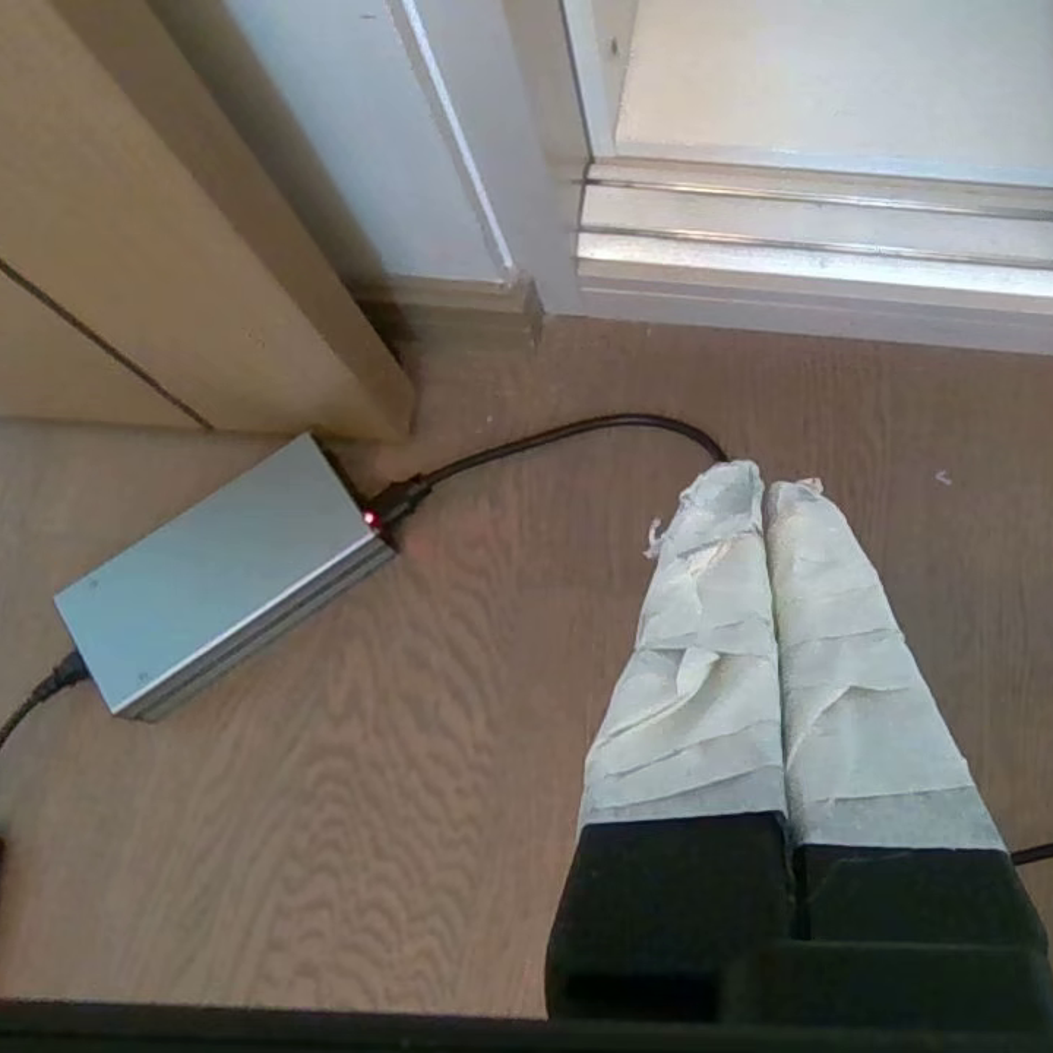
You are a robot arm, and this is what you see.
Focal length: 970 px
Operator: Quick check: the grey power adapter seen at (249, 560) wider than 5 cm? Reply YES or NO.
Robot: YES.
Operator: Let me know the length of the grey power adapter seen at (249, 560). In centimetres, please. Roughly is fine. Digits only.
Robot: 21
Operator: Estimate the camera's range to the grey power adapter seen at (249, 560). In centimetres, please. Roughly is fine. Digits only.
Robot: 67
